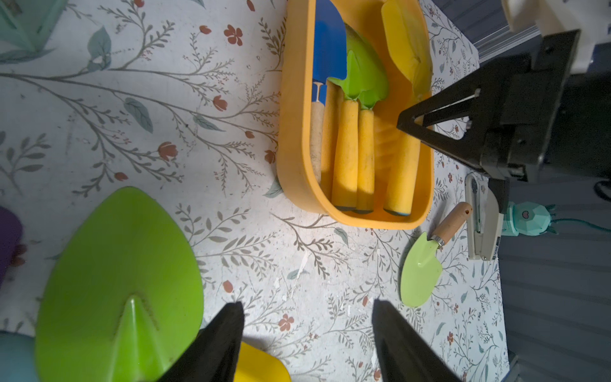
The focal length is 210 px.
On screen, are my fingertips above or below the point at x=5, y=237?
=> below
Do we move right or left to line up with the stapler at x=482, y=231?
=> right
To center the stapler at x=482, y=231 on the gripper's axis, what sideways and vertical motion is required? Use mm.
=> right by 329 and down by 152
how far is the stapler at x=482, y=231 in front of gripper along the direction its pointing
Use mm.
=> 257
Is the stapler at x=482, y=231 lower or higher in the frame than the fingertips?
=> higher
